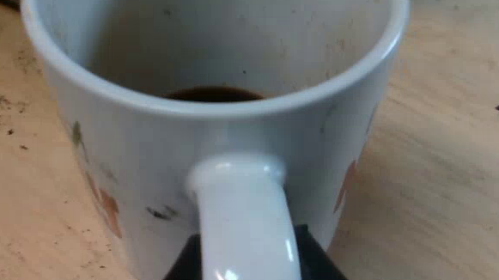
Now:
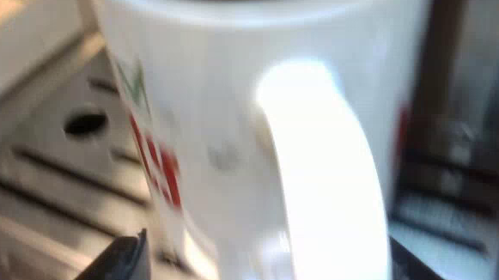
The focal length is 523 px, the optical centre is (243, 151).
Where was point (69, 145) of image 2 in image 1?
out of view
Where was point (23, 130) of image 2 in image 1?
out of view
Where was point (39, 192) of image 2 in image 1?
out of view
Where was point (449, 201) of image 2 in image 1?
out of view
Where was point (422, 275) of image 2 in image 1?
on the gripper
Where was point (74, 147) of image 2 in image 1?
out of view
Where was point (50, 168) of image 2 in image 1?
out of view
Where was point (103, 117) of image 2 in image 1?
out of view
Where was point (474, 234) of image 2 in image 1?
out of view
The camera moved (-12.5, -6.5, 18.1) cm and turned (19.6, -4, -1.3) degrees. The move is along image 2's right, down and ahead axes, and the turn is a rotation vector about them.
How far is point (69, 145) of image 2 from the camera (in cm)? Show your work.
Match in image 1: out of view, so can't triangulate
Estimated depth ≈ 22.3 cm
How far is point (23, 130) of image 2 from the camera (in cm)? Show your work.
Match in image 1: out of view, so can't triangulate
Estimated depth ≈ 23.4 cm
